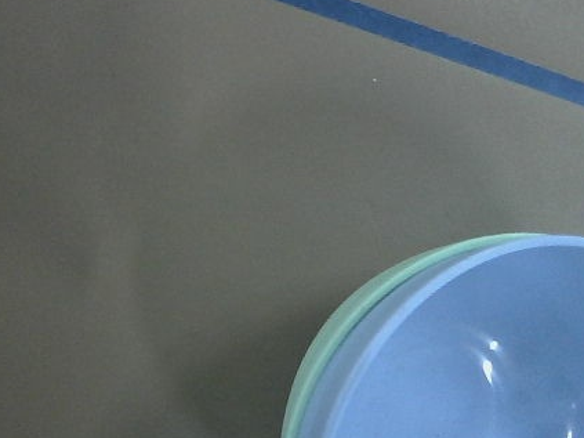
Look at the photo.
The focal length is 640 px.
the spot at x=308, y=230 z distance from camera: 0.253 meters
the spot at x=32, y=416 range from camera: 0.235 meters
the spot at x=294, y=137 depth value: 0.250 meters
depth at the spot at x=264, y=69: 0.246 meters
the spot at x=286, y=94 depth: 0.248 meters
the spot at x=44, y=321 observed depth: 0.234 meters
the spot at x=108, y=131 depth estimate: 0.236 meters
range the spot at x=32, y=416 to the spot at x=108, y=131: 0.108 meters
